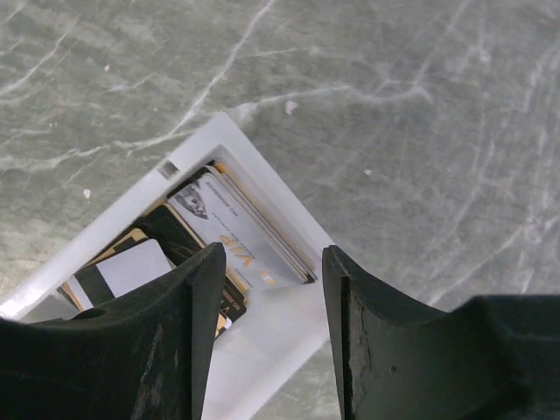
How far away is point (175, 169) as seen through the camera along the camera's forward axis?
0.147 m

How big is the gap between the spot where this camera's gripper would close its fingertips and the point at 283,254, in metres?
0.048

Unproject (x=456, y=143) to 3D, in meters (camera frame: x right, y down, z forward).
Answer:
(0.141, -0.053, 0.283)

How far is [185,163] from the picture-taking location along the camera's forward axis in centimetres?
14.8

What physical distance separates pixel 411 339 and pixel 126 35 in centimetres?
22.6

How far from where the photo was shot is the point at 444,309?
303 millimetres

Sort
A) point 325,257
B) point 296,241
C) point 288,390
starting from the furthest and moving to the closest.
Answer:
point 288,390 > point 296,241 > point 325,257

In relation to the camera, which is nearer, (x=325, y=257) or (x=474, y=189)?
(x=325, y=257)

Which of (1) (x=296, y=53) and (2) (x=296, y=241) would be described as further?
(1) (x=296, y=53)

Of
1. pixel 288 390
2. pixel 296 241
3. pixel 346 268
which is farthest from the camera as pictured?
pixel 288 390

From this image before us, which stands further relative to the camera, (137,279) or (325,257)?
(137,279)

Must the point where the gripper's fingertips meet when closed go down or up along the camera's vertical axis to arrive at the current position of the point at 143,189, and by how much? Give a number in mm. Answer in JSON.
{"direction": "up", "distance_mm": 24}

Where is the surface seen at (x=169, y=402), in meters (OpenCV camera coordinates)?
(-0.027, 0.045, 0.079)

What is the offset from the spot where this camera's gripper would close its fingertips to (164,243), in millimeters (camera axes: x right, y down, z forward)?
(-73, 6, 64)

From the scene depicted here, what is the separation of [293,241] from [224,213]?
43 mm

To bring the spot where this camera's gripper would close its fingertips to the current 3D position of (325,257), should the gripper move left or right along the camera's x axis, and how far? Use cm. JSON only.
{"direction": "right", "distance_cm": 1.8}

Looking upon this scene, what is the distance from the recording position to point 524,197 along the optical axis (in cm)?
31.4

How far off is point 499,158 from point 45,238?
1.146 feet

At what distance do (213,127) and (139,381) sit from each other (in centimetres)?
10.8

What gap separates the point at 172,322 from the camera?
8.2 centimetres

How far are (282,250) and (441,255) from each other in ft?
0.550

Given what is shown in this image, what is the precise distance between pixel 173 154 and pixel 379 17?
19.3cm

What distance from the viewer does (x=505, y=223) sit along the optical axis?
0.311 m

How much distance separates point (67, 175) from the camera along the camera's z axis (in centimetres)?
20.2

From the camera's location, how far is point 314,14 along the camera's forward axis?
234mm

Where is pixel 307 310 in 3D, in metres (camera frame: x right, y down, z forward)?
(0.012, 0.056, 0.189)

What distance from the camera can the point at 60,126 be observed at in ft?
0.650
